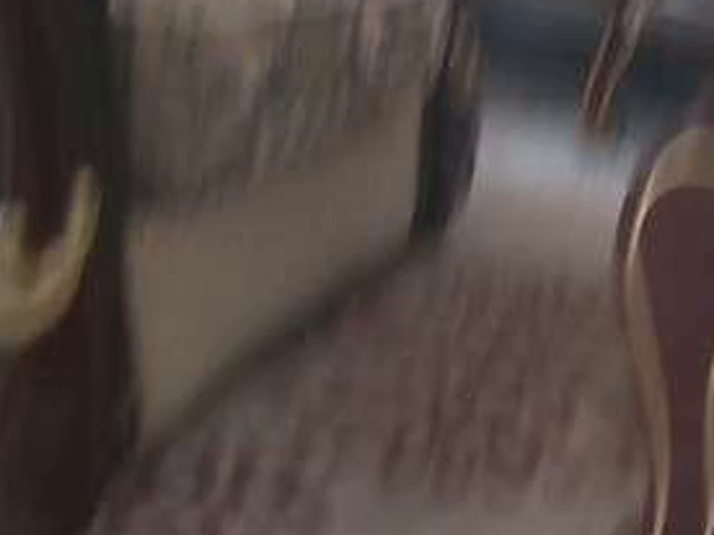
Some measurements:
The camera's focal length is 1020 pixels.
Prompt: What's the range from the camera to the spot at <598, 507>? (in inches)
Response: 35.9 inches

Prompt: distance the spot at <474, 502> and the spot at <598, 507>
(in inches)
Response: 4.6 inches

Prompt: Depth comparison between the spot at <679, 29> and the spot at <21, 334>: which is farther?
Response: the spot at <21, 334>

